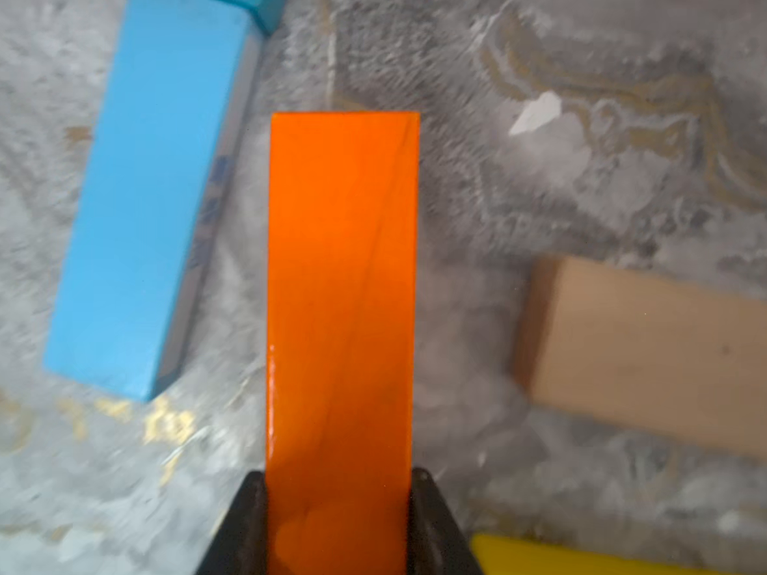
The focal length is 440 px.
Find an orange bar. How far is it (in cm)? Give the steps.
Pixel: (340, 157)
Edge pixels: (267, 350), (412, 353)
Apparent size = sqrt((412 - 267)**2 + (353 - 350)**2) = 145 px
Actual size ~ 2.7 cm
Depth = focal length * actual size / apparent size = 440 * 2.7 / 145 = 8.2 cm
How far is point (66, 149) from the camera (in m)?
0.113
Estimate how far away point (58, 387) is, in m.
0.116
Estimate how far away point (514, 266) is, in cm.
10.5
